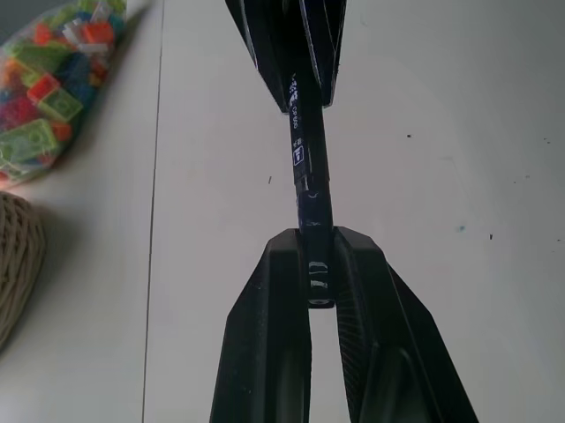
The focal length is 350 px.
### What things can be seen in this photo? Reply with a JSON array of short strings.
["black gripper fingers", "slim dark pen-like object", "clear bag of colorful plastic bricks", "woven basket", "white tabletop"]

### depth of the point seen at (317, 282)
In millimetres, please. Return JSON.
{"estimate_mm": 91}

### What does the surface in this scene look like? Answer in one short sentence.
It is a smooth white surface with a few small dark marks and a straight seam.

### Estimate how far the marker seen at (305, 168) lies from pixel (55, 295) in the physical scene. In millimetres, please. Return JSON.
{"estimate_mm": 283}

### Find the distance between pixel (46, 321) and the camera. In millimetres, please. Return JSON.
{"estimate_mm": 280}

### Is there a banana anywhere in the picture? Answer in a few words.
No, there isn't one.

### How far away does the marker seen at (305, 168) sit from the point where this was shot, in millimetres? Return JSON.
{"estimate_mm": 100}

